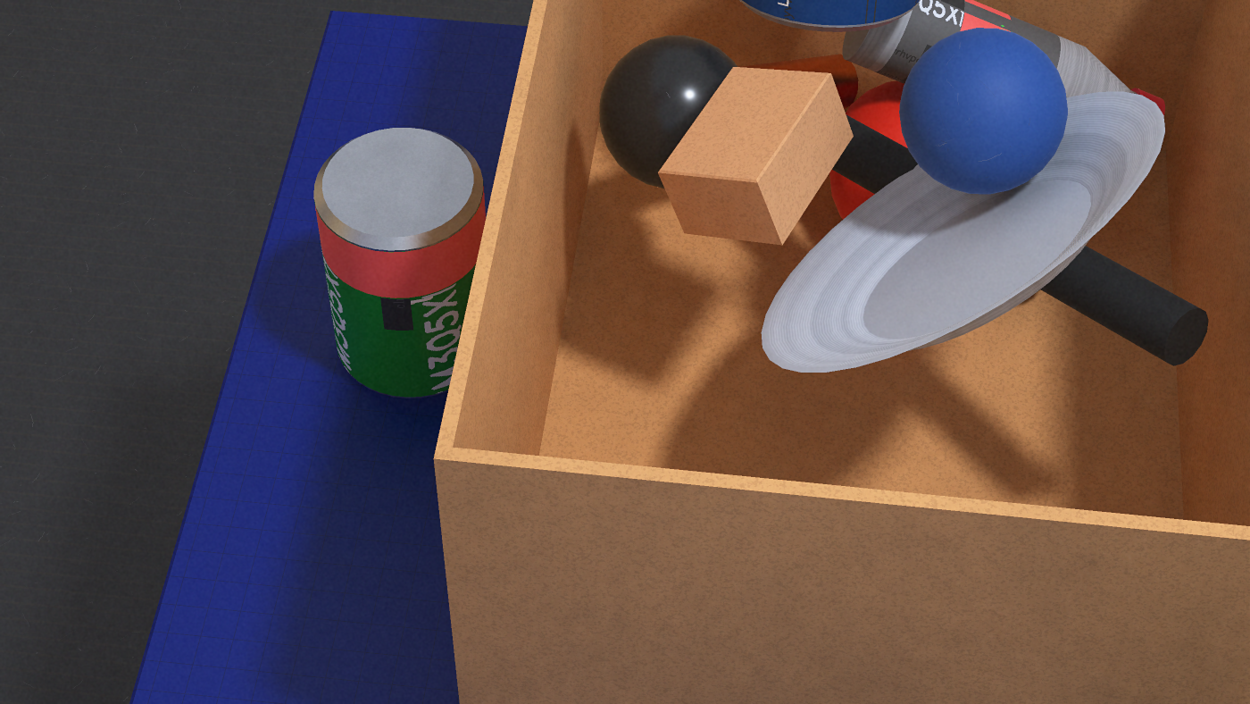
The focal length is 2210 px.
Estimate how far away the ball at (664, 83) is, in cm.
93.8
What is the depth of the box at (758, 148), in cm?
90.2
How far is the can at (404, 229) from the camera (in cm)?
103.1
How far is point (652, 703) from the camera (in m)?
0.84
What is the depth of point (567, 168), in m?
1.01
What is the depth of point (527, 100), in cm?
84.2
